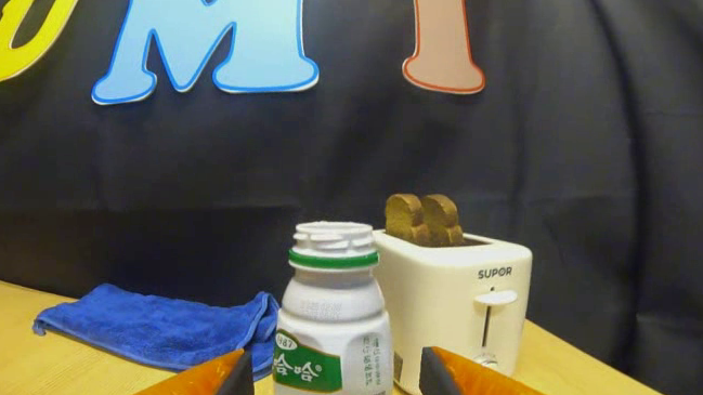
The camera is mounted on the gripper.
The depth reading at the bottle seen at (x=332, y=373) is one hundred fourteen millimetres.
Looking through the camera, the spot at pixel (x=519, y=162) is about five hundred seven millimetres away.
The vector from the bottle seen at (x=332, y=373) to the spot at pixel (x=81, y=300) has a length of four hundred sixty-six millimetres.
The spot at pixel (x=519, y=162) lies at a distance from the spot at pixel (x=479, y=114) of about one hundred nine millimetres.
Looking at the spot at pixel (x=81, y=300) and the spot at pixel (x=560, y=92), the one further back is the spot at pixel (x=560, y=92).
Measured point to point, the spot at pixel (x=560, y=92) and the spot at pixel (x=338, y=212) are four hundred forty-four millimetres apart.
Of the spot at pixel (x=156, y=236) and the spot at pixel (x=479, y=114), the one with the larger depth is the spot at pixel (x=479, y=114).
